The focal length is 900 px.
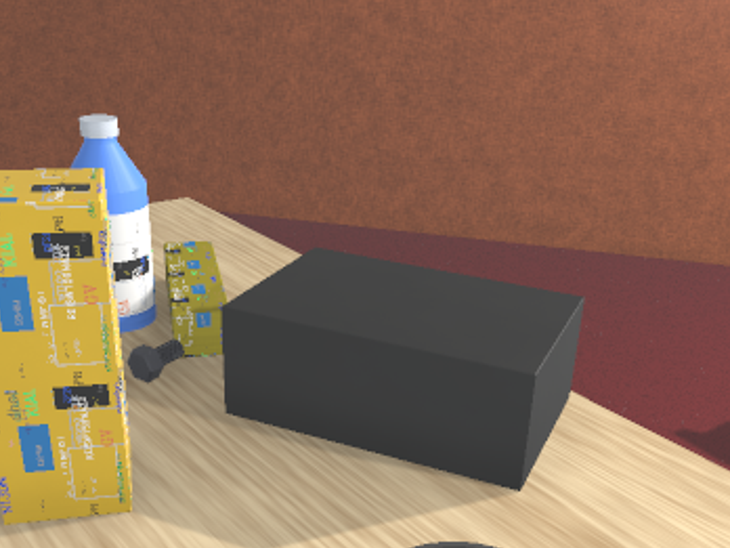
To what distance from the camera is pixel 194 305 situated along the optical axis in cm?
75.5

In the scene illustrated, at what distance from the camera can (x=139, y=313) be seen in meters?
0.798

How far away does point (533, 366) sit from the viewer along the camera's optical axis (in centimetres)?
56.2

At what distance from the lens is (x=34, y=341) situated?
0.497 metres

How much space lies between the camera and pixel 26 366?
1.642 feet

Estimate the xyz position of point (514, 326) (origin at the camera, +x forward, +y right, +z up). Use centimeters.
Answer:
(61.9, 10.3, -3.7)

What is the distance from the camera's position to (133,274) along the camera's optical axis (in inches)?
30.80

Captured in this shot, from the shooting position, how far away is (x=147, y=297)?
2.634 feet

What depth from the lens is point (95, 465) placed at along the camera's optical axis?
0.531 metres

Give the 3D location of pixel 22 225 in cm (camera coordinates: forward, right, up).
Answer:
(47.4, -17.7, 2.4)

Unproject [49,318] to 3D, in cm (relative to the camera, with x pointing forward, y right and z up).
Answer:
(49.4, -17.2, -2.5)

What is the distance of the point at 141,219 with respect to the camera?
2.552ft
